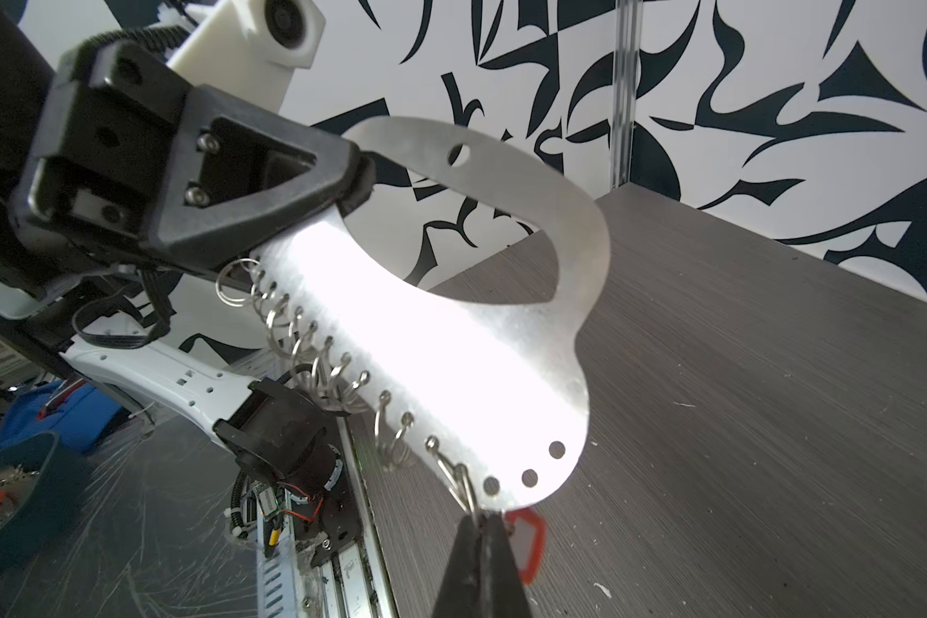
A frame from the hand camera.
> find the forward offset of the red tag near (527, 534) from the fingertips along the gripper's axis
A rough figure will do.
15 cm
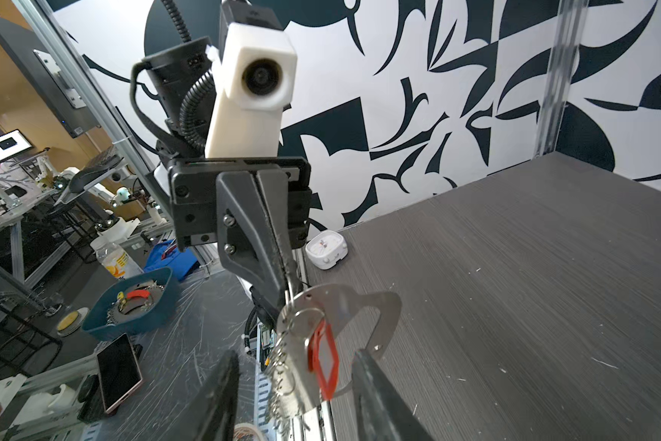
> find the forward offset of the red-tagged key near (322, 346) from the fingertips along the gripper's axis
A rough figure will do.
2 cm
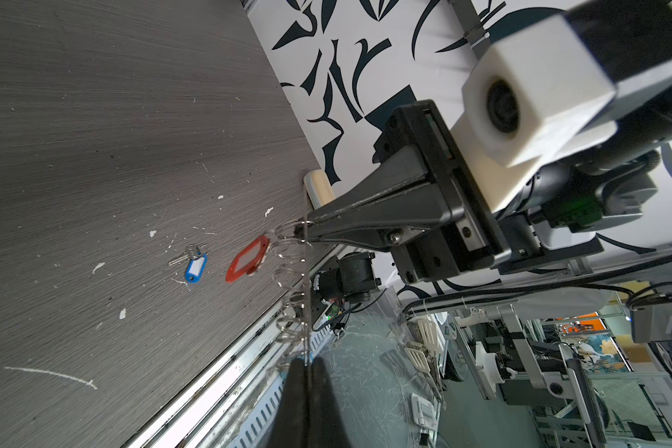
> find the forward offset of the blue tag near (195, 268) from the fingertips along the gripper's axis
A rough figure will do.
27 cm
